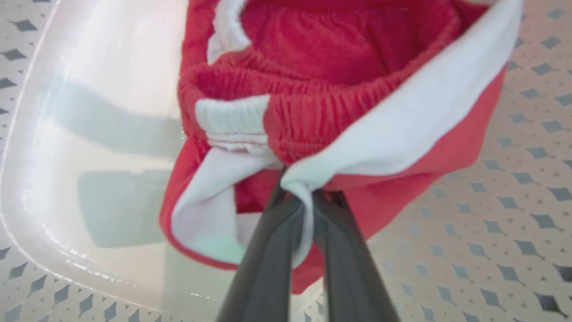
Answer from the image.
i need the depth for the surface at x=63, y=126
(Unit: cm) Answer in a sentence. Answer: Measured from the camera, the surface at x=63, y=126 is 13 centimeters away.
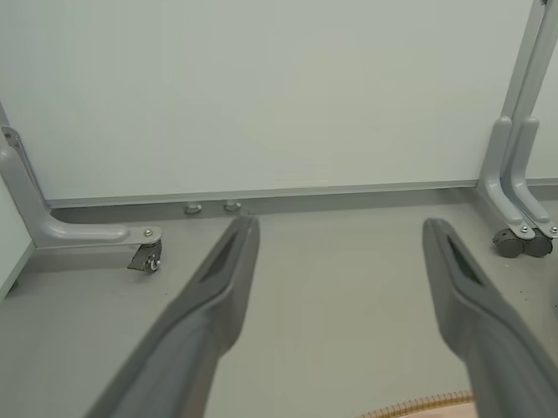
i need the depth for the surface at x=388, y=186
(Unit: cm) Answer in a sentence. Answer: Measured from the camera, the surface at x=388, y=186 is 91 centimeters away.
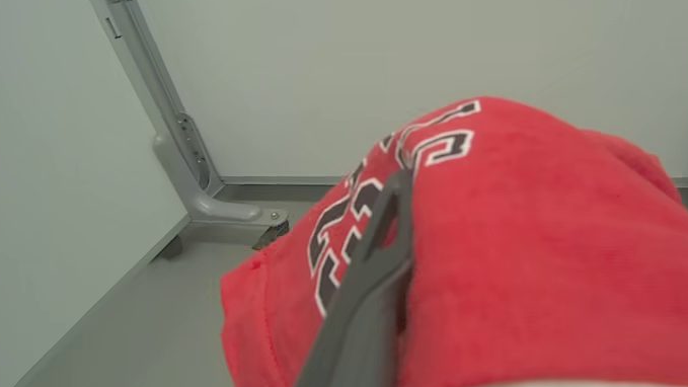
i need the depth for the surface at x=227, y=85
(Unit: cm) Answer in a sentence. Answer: Measured from the camera, the surface at x=227, y=85 is 98 centimeters away.
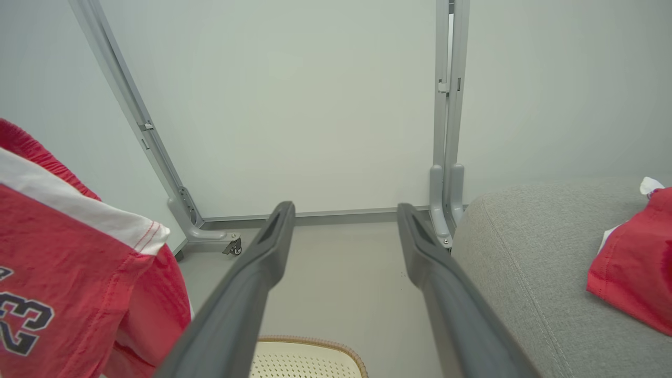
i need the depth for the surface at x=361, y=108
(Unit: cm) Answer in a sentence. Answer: Measured from the camera, the surface at x=361, y=108 is 79 centimeters away.
